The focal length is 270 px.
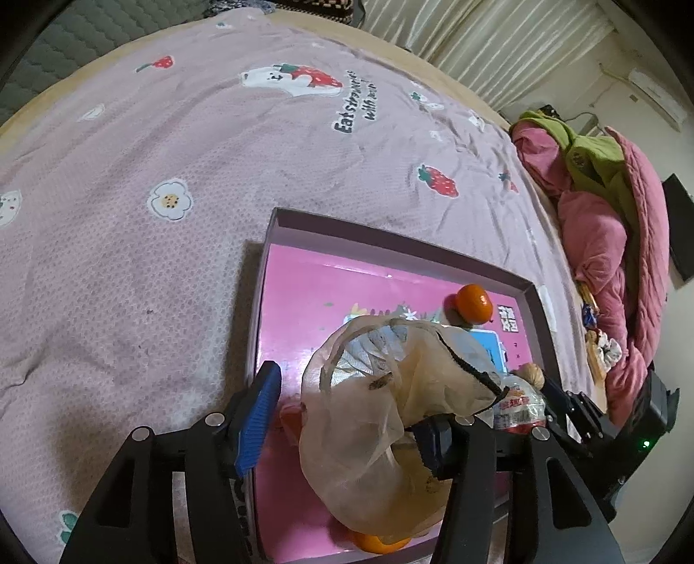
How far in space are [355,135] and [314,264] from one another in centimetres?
20.5

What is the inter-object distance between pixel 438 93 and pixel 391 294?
26.60 inches

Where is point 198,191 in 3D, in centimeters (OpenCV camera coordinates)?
(-10.8, -8.0, 17.0)

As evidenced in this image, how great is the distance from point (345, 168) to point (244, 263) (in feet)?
0.51

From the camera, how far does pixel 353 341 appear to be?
100 mm

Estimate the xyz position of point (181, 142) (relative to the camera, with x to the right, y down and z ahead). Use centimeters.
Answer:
(-14.4, -13.8, 17.7)

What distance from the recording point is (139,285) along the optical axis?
131 mm

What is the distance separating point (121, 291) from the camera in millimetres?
124

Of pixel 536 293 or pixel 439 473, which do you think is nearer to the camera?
pixel 439 473

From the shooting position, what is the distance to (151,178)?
0.493ft

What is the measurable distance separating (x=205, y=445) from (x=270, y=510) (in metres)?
0.09

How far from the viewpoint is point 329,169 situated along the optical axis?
24.5cm

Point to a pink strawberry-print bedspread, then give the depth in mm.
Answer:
(174, 195), 155 mm

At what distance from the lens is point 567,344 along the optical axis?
1.042ft

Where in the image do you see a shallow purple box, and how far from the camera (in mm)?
[390, 250], 212 mm

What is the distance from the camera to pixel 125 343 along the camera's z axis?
0.12m

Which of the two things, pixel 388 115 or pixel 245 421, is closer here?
pixel 245 421

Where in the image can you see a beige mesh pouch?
(390, 411)

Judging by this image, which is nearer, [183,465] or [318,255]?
[183,465]

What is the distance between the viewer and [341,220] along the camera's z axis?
185 mm
